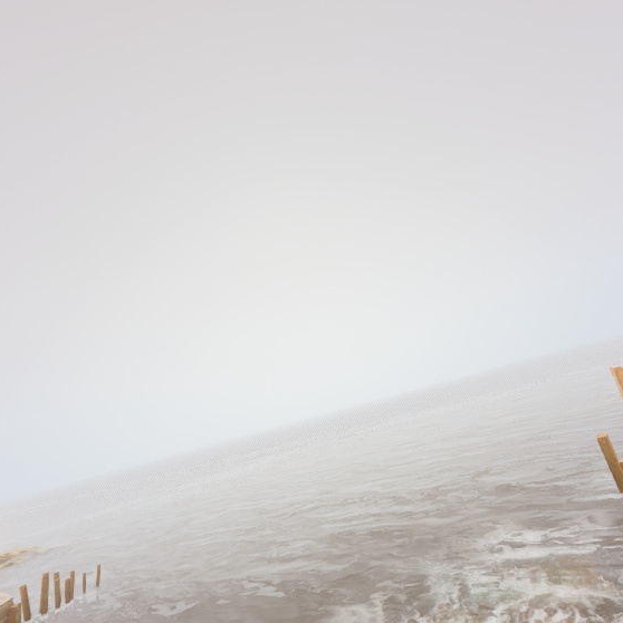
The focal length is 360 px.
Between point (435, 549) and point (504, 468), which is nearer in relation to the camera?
point (435, 549)

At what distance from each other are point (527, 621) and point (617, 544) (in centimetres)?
630

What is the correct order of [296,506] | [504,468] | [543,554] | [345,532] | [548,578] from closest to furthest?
[548,578], [543,554], [345,532], [504,468], [296,506]

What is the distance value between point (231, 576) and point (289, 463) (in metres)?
47.0

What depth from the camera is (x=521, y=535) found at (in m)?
15.3

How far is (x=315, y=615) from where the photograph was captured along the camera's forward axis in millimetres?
13557

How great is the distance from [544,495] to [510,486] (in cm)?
293

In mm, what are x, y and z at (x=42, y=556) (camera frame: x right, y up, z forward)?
(-27373, -25249, 36916)

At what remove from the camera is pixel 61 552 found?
3798 cm

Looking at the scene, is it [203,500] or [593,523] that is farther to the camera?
[203,500]

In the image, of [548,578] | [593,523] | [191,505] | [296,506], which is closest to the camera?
[548,578]

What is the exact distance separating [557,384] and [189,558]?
263 ft

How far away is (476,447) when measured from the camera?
117ft

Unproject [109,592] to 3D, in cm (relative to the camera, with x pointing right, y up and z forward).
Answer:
(-1262, -1776, 2260)

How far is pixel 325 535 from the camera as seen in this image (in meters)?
22.1

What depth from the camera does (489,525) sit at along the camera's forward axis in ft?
56.2

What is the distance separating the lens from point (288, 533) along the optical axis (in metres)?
24.6

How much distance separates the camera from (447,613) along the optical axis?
34.0 ft

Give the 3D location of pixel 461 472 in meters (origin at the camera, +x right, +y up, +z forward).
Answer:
(11.82, -12.82, 27.72)

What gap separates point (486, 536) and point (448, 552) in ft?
6.59

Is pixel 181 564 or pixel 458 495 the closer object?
pixel 458 495

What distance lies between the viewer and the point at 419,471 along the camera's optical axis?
3191 centimetres

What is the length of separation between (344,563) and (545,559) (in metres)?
8.93
